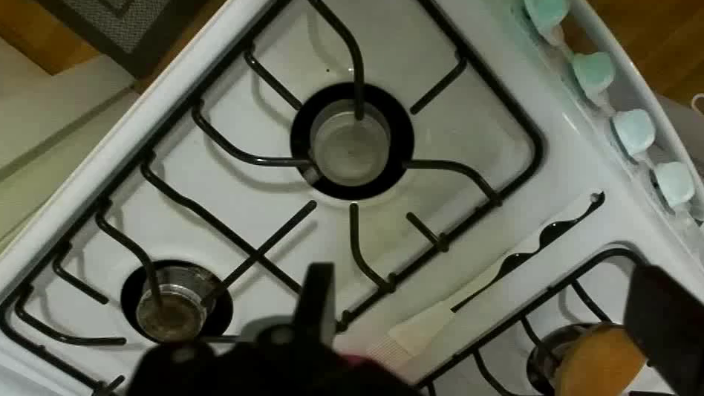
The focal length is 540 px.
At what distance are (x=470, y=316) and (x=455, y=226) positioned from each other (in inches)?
3.60

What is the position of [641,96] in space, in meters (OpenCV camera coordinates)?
(0.257, -0.090, 0.478)

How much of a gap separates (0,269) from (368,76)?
34.2cm

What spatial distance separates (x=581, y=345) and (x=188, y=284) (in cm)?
36.5

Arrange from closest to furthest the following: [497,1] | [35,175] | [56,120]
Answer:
[497,1]
[35,175]
[56,120]

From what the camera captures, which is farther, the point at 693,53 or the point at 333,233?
the point at 693,53

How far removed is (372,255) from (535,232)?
0.147 meters

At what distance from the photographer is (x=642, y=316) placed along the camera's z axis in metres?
0.146

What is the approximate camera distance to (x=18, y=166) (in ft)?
2.933

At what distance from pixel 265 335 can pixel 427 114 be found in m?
0.349

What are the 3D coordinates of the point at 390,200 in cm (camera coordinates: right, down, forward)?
(3.4, 0.3, 47.1)

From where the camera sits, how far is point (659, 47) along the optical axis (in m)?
1.383

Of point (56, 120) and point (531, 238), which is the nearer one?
point (531, 238)

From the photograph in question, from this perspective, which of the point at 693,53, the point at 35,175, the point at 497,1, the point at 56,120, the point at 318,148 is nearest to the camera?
the point at 497,1

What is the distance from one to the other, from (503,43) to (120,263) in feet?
1.209

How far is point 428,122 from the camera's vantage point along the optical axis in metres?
0.443

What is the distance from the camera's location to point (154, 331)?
499 millimetres

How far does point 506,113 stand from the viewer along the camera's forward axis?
0.439 metres

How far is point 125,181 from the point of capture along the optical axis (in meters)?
0.451

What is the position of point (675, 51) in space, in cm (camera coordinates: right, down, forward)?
(83.2, -37.6, 138.5)

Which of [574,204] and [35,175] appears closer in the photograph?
[574,204]

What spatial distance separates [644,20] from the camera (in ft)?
4.447

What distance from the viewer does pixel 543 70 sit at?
41.7 cm
